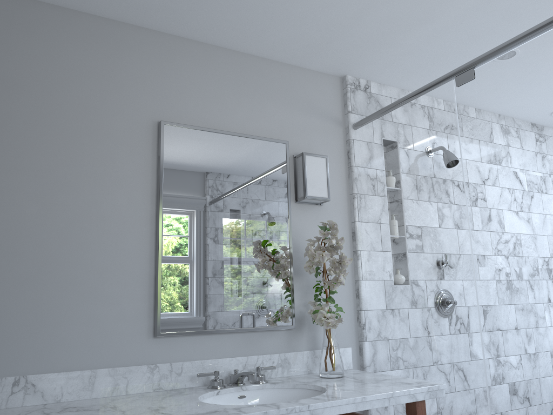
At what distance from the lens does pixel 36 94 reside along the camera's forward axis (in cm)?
202

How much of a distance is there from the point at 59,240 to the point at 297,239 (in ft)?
3.75

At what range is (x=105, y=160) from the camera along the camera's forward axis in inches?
82.7

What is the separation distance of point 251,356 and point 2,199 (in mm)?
1257

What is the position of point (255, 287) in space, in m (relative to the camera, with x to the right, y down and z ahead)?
(-0.10, 0.38, 2.31)

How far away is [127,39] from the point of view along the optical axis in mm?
2259

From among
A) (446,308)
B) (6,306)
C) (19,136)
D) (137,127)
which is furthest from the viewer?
(446,308)

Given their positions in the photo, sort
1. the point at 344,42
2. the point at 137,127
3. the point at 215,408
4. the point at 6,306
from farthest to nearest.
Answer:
the point at 344,42, the point at 137,127, the point at 6,306, the point at 215,408

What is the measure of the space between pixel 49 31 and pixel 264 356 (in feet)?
5.77

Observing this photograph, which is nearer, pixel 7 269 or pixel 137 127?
pixel 7 269

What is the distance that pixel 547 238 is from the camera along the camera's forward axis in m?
5.29

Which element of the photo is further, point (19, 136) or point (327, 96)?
point (327, 96)

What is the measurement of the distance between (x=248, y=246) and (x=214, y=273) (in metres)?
0.23

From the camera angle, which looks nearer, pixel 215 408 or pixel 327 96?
pixel 215 408

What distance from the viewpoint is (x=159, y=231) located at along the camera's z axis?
213 centimetres

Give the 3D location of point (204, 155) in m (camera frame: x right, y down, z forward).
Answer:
(-0.35, -0.25, 2.31)

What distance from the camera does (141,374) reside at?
1.99 m

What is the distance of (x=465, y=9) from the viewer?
2248 mm

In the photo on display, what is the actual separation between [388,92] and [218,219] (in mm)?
1436

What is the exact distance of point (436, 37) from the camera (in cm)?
248

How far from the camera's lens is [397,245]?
5.68 meters

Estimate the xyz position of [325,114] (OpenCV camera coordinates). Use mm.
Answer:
(282, -535, 2767)

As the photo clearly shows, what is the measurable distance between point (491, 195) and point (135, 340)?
478cm
